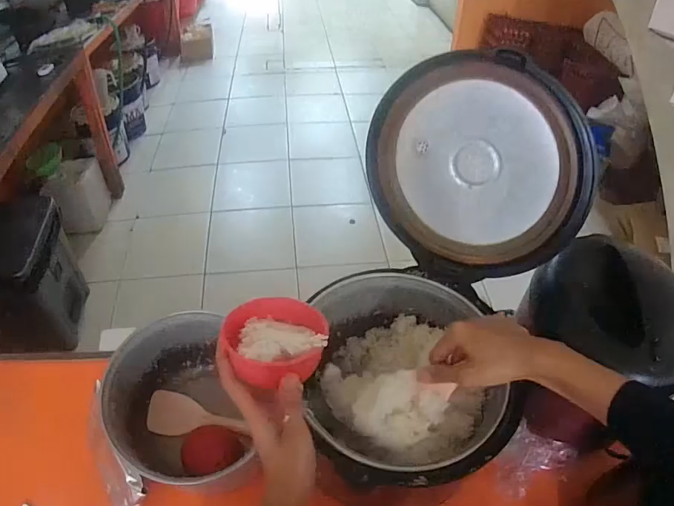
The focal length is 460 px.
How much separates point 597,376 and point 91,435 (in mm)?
618

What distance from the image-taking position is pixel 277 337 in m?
0.39

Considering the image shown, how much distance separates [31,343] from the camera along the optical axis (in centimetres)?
150.2

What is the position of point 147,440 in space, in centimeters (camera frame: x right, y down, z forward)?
(-26.8, 25.9, 55.9)

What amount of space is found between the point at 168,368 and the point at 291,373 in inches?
15.50

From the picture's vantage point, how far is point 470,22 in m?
3.33

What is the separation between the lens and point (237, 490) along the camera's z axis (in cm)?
50.3

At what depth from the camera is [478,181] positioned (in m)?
0.51

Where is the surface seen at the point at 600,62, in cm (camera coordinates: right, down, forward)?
(189.1, -140.0, 268.5)

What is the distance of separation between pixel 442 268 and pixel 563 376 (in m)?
0.22

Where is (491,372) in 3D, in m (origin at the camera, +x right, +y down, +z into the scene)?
(0.140, 0.109, 0.387)

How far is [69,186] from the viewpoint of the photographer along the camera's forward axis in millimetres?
1887

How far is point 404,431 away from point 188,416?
0.35 meters

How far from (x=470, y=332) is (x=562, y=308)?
17.2 centimetres

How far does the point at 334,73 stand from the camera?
11.028 ft

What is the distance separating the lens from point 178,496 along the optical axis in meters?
0.51

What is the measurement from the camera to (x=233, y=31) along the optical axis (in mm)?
4023
